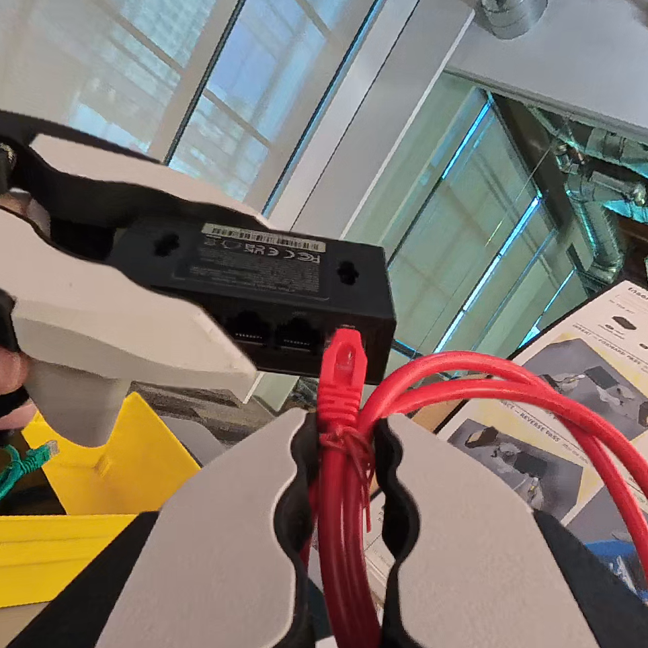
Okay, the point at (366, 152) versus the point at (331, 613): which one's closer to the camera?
the point at (331, 613)
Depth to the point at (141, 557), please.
roughly 0.3 feet
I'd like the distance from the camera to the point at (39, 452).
roughly 1.4 feet
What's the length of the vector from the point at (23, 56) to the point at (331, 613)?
roughly 10.0 feet
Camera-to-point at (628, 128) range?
roughly 9.6 feet
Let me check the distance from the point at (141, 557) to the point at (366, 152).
roughly 12.2 feet
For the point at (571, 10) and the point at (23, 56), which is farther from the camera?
the point at (571, 10)
